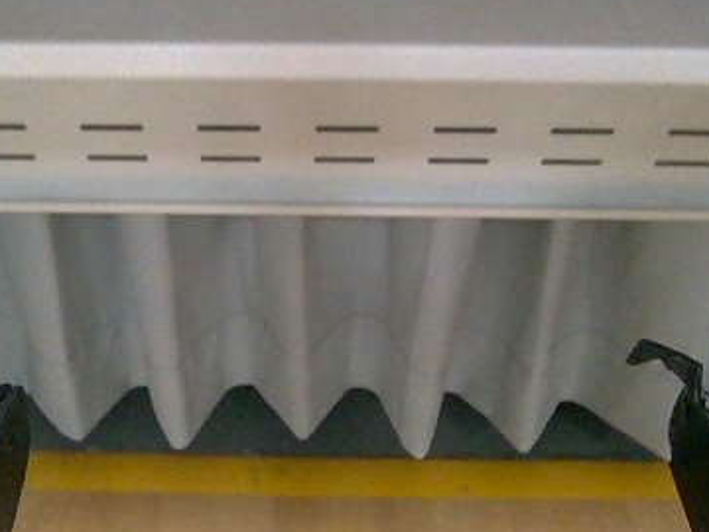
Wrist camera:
- point (119, 458) observed depth (mm): 782
- depth to point (544, 365) (mm): 779
- point (448, 288) depth (mm): 728
- camera-to-point (477, 467) distance (mm): 814
- closer one (point (302, 170), point (351, 245)): point (302, 170)
- point (629, 263) depth value (mm): 778
